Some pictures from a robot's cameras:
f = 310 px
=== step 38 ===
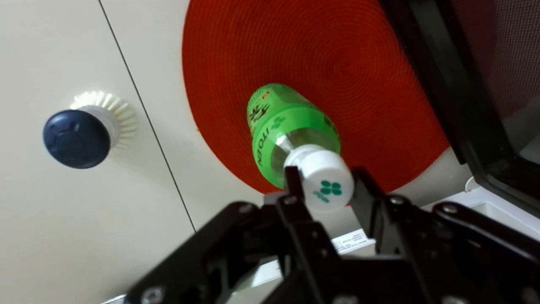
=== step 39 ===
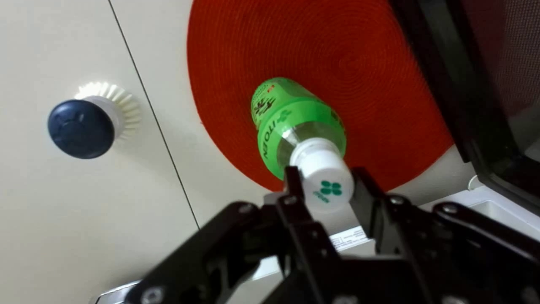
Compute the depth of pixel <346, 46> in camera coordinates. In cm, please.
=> 35.7 cm
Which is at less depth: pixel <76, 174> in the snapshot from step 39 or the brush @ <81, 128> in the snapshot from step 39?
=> the brush @ <81, 128> in the snapshot from step 39
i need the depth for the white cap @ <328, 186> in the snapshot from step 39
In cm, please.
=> 16.4 cm
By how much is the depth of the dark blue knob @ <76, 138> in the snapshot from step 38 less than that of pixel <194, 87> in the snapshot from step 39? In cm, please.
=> 7.3 cm
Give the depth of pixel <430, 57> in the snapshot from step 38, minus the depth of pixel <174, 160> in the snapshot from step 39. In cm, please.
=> -6.7 cm
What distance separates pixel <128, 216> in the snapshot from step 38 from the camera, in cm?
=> 40.0 cm
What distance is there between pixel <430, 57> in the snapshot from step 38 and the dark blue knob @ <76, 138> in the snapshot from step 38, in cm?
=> 35.4 cm
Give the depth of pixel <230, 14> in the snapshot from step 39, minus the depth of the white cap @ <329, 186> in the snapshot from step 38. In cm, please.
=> 16.9 cm
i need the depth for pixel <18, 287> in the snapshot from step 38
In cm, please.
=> 41.4 cm
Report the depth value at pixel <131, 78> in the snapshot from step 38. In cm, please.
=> 34.7 cm
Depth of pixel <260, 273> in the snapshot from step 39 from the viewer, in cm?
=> 39.5 cm
